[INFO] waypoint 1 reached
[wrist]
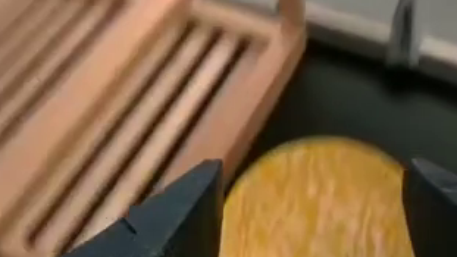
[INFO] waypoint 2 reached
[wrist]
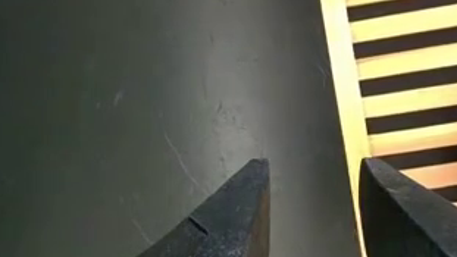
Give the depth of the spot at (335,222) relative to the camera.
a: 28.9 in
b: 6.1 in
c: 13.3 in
c: 13.3 in
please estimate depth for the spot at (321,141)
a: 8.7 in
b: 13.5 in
b: 13.5 in
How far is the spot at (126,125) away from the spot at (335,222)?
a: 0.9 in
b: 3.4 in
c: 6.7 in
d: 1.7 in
c: 6.7 in
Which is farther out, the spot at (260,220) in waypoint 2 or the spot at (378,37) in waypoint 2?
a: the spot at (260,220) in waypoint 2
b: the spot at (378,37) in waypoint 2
b: the spot at (378,37) in waypoint 2
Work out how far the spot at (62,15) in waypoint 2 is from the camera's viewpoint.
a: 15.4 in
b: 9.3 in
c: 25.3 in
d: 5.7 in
a: 15.4 in
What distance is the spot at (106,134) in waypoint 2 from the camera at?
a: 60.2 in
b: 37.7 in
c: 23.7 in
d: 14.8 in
d: 14.8 in
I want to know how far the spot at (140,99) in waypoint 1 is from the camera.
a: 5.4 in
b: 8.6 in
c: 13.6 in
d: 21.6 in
c: 13.6 in
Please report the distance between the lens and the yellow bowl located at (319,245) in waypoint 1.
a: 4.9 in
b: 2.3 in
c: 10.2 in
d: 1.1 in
c: 10.2 in
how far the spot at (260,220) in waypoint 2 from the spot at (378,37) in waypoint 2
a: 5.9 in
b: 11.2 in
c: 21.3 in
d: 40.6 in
b: 11.2 in
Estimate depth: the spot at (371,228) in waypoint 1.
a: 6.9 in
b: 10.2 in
b: 10.2 in
